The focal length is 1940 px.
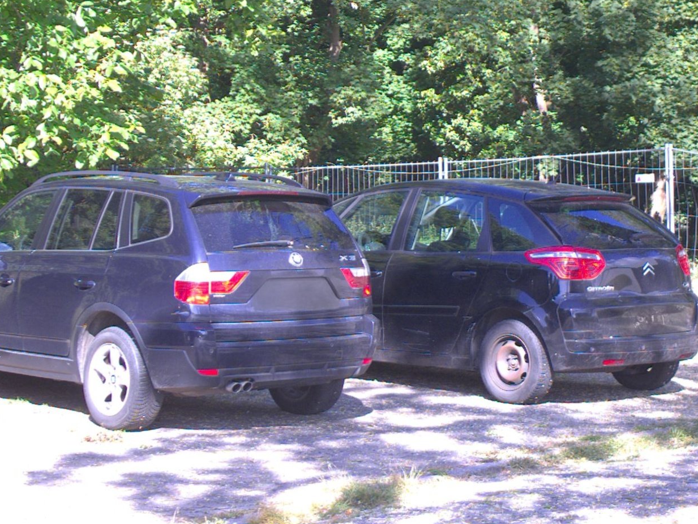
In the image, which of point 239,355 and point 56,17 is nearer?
point 239,355

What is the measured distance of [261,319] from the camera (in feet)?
40.3

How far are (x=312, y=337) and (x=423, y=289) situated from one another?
2.76 m

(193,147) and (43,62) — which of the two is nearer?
(43,62)

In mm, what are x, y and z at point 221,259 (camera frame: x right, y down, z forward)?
(-800, -16, 12137)

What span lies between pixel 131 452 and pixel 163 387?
1.93 ft

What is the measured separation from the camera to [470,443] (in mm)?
12540

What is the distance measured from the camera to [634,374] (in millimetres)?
14475

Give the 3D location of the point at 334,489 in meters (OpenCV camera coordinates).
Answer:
(-0.08, 1.21, 10.40)

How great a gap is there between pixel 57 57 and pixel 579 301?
8083 millimetres

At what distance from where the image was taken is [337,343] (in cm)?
1257

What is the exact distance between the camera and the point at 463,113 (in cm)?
4033

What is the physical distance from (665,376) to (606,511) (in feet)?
18.6

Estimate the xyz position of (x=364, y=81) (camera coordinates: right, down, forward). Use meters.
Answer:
(0.31, -3.51, 37.94)

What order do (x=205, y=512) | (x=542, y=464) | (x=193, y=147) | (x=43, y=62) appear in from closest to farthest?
1. (x=205, y=512)
2. (x=542, y=464)
3. (x=43, y=62)
4. (x=193, y=147)

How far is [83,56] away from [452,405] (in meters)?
7.03

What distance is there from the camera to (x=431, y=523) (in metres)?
9.44

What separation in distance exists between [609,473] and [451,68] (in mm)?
28976

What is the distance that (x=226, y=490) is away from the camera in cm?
1046

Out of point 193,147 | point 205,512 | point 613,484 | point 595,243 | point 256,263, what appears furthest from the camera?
point 193,147

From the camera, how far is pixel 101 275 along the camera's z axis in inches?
498

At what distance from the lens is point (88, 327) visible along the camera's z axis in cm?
1281

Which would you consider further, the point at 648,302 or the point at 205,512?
the point at 648,302
